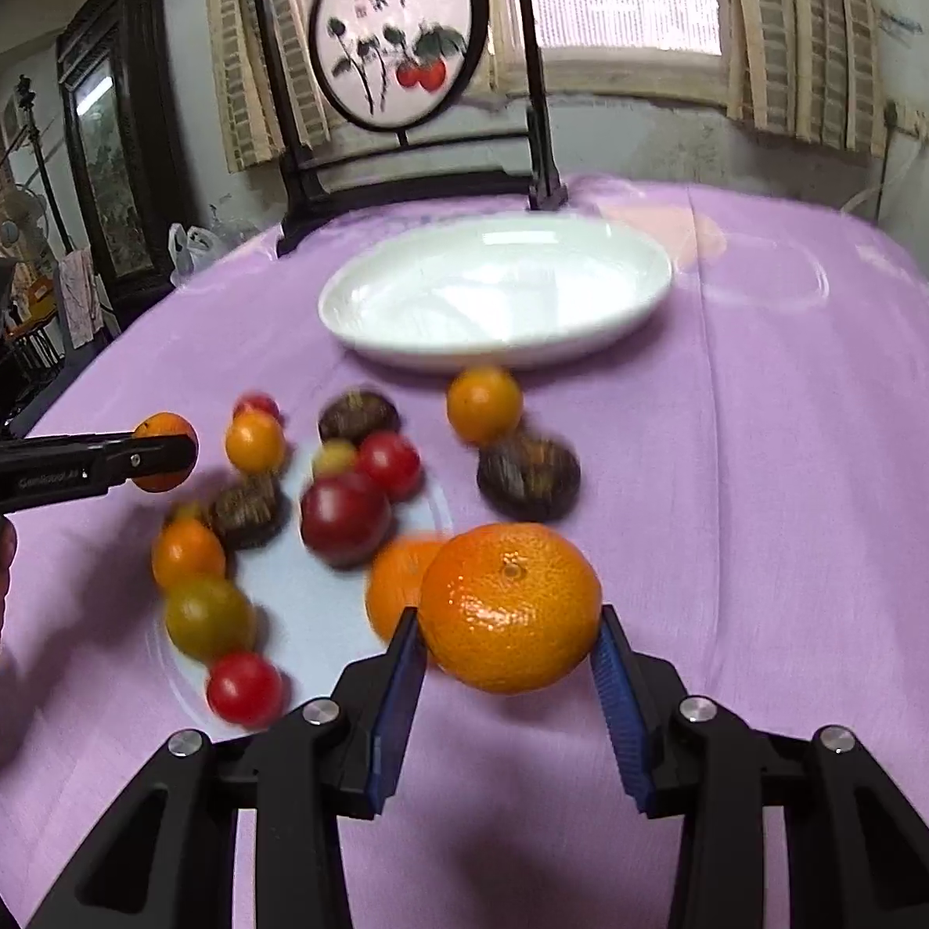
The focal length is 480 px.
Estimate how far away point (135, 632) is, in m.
0.18
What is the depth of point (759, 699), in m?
0.14
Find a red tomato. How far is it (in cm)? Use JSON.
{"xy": [242, 688], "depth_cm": 14.0}
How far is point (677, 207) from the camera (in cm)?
42.8
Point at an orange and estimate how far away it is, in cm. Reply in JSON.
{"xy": [511, 595], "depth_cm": 10.0}
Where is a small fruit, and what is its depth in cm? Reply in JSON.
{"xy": [254, 437], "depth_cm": 22.5}
